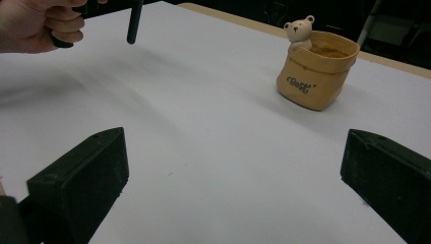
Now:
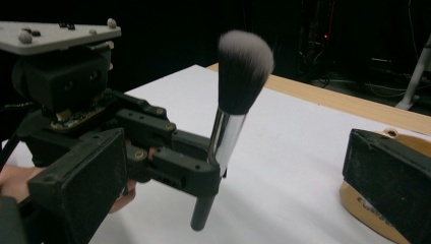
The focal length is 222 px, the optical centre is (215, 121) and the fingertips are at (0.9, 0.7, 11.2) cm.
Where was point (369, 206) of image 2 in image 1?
[295, 83]
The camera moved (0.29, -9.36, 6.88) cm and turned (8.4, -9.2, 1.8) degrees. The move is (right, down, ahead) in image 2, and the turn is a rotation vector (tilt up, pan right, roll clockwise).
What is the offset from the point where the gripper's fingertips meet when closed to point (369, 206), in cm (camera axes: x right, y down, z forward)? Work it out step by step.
In image 1: (295, 83)
Lens distortion: small
With the camera's turn undone = (295, 83) rotated by (-8.4, 9.2, -1.8) degrees = (336, 111)
Shift in y = 111 − 206 = -95 px
Pixels from centre = 111 − 121 = -10 px
Depth = (focal length × move down − pixels from centre × move ahead) / shift = (222 × (-9.36) − (-10) × 6.88) / (-95) = (-2077.92 − (-68.8)) / (-95) = -2009.12 / (-95) = 21.1 cm
Right of the camera ≈ 14.8 cm
Down from the camera ≈ 8.2 cm
Offset = (right, down, depth) − fingertips = (14.8, 8.2, 21.1) − (0.9, 0.7, 11.2) = (13.9, 7.5, 9.9) cm
Would closing now pinch that exact spot? no
